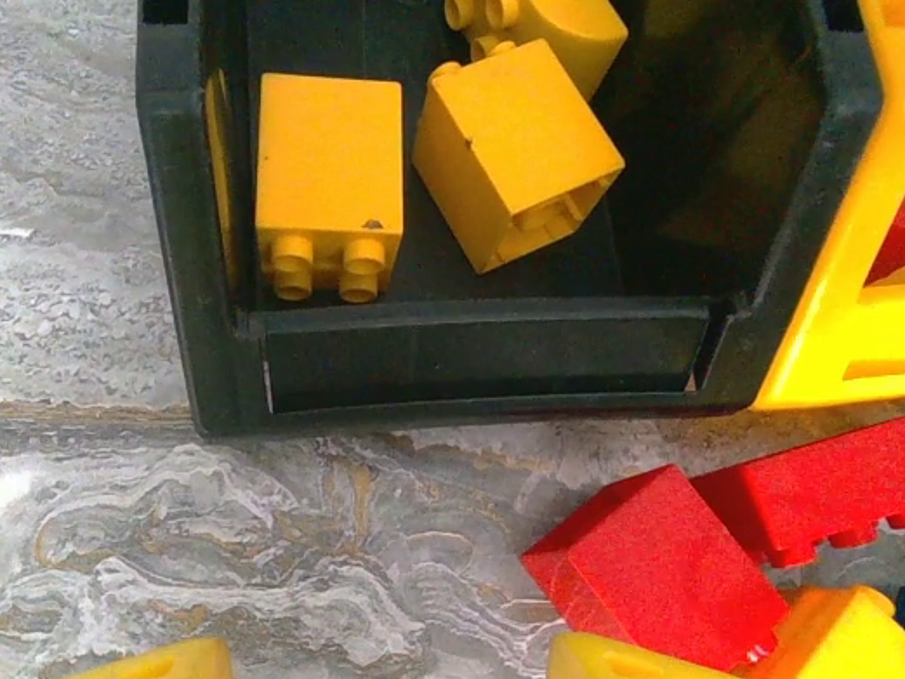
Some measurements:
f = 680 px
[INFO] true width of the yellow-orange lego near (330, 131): 0.031 m
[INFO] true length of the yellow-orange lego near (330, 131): 0.047 m
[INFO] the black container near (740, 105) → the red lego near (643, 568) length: 0.095 m
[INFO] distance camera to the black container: 0.134 m
